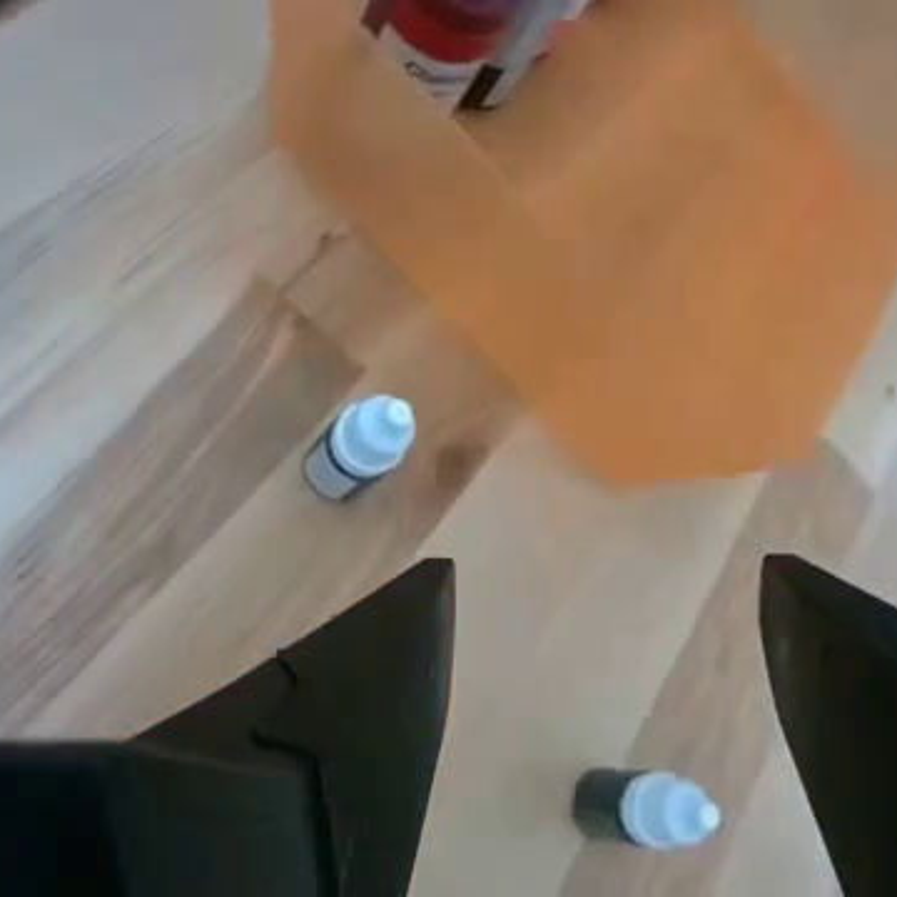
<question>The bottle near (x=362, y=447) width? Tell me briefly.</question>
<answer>The true width of the bottle near (x=362, y=447) is 2 cm.</answer>
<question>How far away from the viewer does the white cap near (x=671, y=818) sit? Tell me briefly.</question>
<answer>The white cap near (x=671, y=818) has a depth from the camera of 20 cm.</answer>
